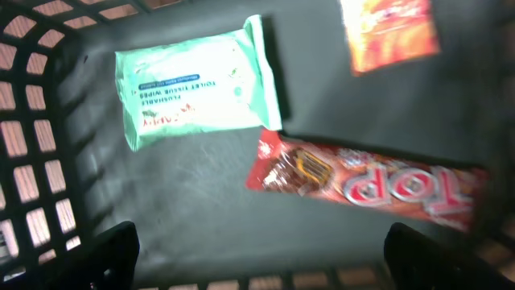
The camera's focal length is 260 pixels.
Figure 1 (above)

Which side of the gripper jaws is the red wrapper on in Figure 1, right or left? right
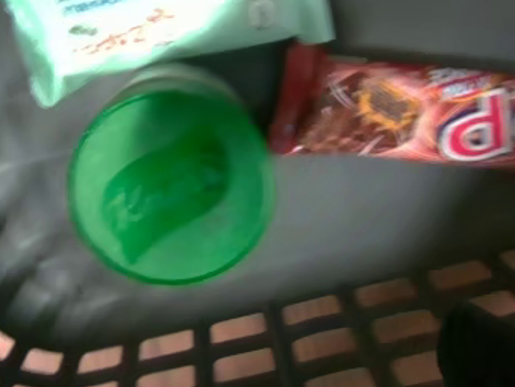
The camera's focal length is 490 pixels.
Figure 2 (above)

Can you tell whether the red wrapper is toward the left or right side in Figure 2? right
